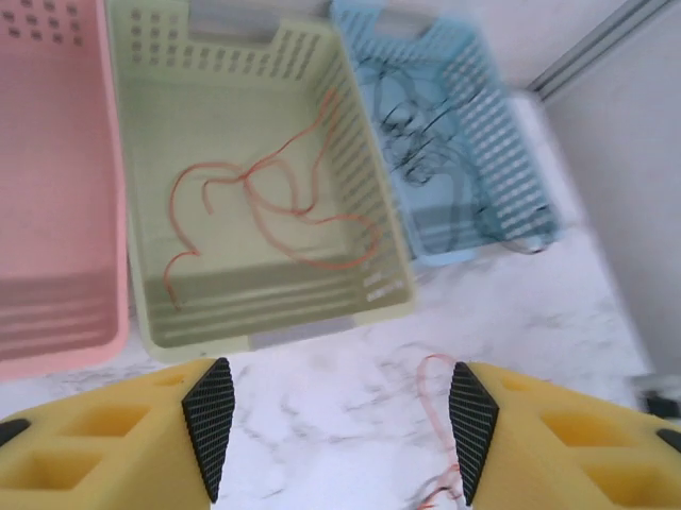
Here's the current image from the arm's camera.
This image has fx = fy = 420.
the pink basket at x=53, y=214 lateral side relative to the gripper	left
the green basket at x=278, y=332 lateral side relative to the gripper	left
tool tip to the green basket at x=278, y=332 along axis	0.155 meters
approach-axis distance from fingertips to the pink basket at x=53, y=214	0.224 meters
